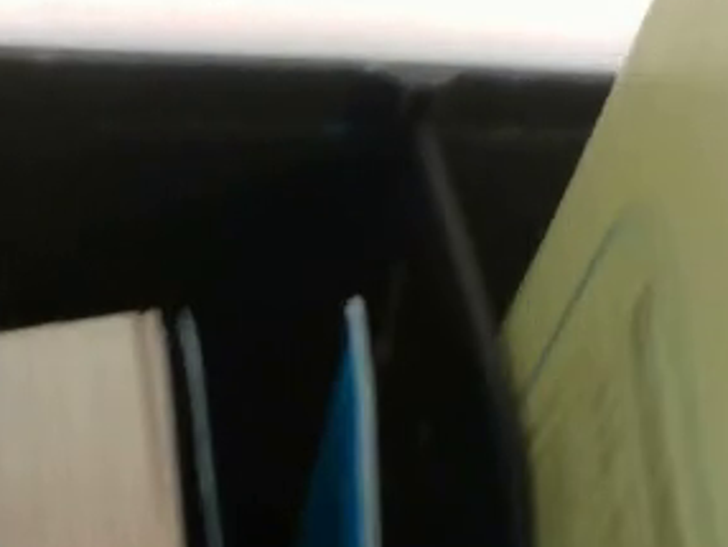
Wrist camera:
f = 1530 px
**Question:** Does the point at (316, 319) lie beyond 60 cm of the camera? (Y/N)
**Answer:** N

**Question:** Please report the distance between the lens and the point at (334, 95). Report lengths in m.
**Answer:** 0.26

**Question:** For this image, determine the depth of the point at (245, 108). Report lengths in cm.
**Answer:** 26

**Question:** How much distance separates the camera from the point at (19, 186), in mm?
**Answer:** 248

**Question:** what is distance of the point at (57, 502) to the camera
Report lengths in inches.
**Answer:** 8

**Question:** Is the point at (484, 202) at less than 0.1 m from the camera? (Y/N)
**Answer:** N

